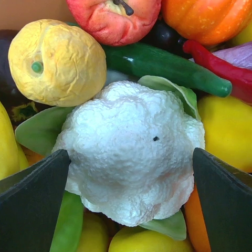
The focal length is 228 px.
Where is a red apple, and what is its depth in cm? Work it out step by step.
Pixel: (114, 16)
Edges: (77, 22), (155, 22)
Apparent size = 155 - 77 = 78 px
Real size: about 5.2 cm
Depth = focal length * real size / apparent size = 228 * 5.2 / 78 = 15.2 cm
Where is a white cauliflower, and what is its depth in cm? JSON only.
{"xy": [129, 157], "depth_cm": 14.3}
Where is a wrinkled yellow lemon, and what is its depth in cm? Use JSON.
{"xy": [56, 60], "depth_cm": 13.1}
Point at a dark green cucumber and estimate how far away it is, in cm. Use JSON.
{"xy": [164, 63], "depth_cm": 16.7}
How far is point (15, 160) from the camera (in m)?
0.13
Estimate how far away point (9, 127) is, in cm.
13.1
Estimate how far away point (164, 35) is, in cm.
18.2
